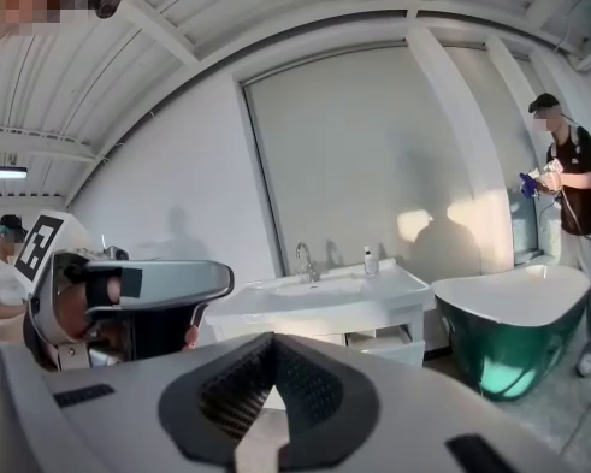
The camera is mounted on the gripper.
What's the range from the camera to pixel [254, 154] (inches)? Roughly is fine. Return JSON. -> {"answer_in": 48}
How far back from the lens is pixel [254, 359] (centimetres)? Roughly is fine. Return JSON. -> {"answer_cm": 8}
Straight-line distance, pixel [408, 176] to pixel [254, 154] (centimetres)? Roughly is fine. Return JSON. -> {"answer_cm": 107}
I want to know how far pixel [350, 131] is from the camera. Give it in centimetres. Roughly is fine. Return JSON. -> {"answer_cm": 116}
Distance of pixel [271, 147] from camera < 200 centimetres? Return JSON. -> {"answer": true}
